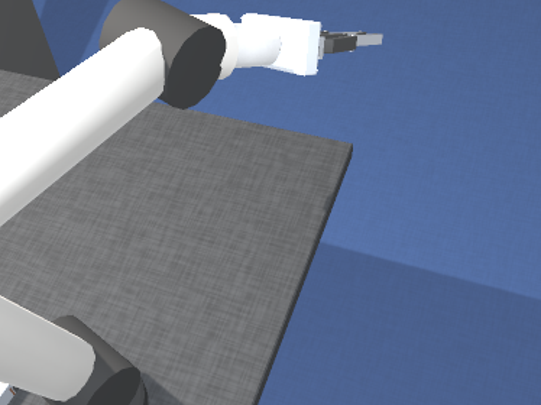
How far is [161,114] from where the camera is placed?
43.68 inches

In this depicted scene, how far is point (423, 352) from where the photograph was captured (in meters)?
1.619

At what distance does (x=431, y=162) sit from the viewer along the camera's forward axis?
6.269ft

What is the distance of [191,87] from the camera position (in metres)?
0.746

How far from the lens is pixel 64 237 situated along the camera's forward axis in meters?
0.986

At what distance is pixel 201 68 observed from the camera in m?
0.744

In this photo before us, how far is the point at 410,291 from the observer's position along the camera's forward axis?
1704mm

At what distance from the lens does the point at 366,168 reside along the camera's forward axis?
6.264 feet
